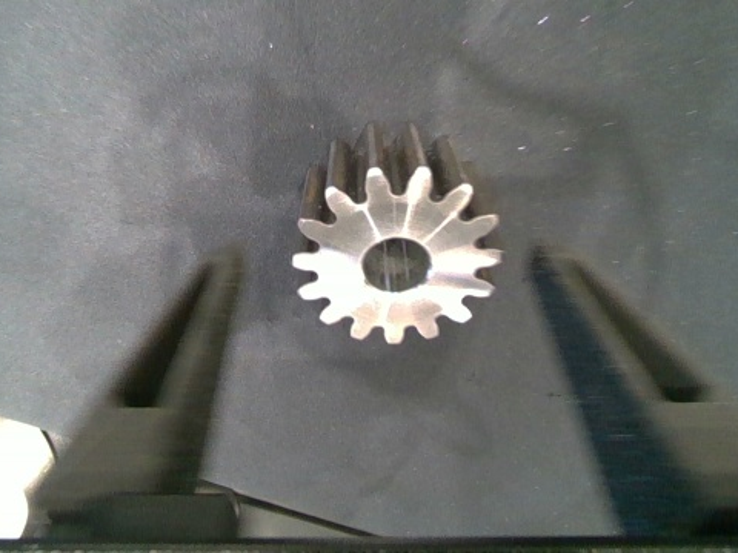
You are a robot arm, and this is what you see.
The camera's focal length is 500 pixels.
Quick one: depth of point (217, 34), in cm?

That's 11.5 cm.

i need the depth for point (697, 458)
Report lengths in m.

Roughly 0.071 m from the viewpoint.

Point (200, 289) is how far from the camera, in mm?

Roughly 107 mm from the viewpoint.

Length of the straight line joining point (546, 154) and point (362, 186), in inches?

Around 2.2 in, point to point.

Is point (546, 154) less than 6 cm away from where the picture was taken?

Nope

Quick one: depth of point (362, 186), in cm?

Close to 10.7 cm.

